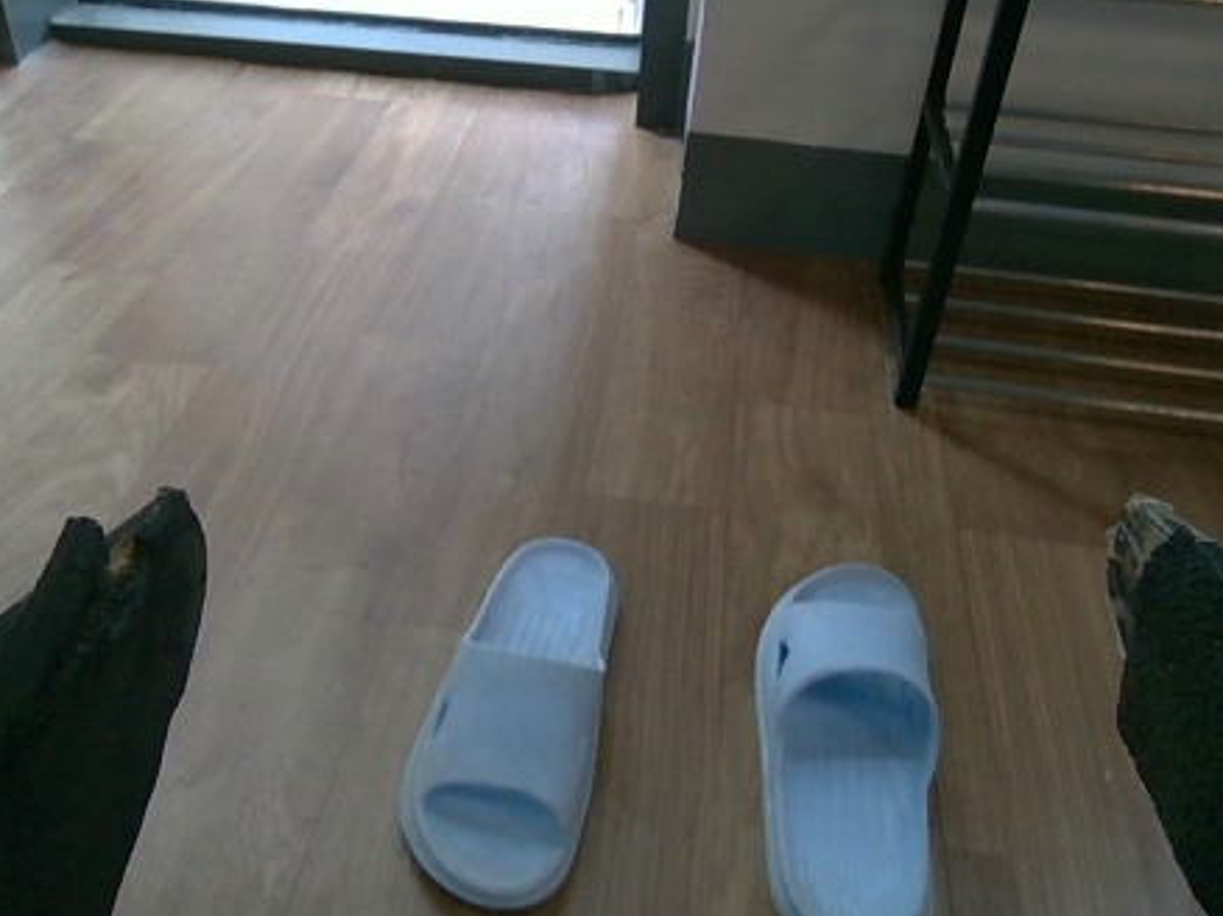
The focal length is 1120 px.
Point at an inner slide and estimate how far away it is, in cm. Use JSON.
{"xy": [853, 749], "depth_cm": 59.1}
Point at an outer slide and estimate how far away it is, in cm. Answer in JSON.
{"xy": [512, 721], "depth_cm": 59.5}
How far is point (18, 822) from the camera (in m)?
0.070
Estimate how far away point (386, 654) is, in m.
0.675
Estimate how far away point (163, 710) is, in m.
0.090
